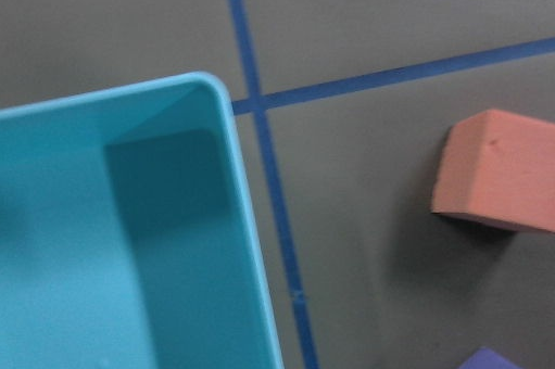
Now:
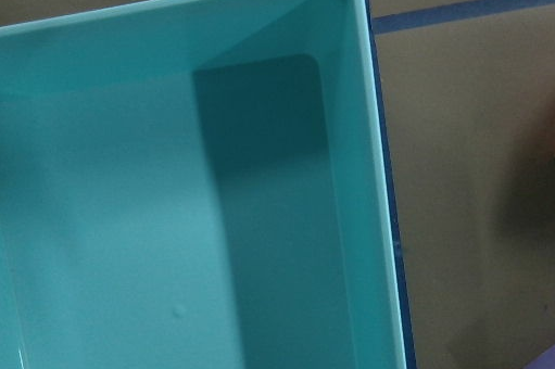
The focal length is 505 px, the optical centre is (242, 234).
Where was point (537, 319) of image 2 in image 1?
[430, 356]
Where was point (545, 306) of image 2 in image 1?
[437, 344]
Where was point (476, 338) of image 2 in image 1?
out of view
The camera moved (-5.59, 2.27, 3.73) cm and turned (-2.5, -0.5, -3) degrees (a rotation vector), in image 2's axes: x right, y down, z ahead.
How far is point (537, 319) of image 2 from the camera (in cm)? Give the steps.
Match in image 1: (430, 356)
Lens distortion: small
Without the rotation = (430, 356) rotated by (2.5, 0.5, 3) degrees = (427, 343)
Parallax in x = 427 − 537 = -110 px
Pixels from centre = 427 − 242 = 185 px
Depth = (focal length × move right − pixels from centre × move ahead) ÷ parallax = (505 × (-5.59) − 185 × 3.73) ÷ (-110) = (-2822.95 − 690.05) ÷ (-110) = -3513 ÷ (-110) = 31.9 cm
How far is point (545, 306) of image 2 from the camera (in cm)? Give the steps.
Match in image 1: (437, 344)
Lens distortion: small
Without the rotation = (437, 344) rotated by (2.5, 0.5, 3) degrees = (435, 332)
Parallax in x = 435 − 545 = -110 px
Pixels from centre = 435 − 242 = 193 px
Depth = (focal length × move right − pixels from centre × move ahead) ÷ parallax = (505 × (-5.59) − 193 × 3.73) ÷ (-110) = (-2822.95 − 719.89) ÷ (-110) = -3542.84 ÷ (-110) = 32.2 cm
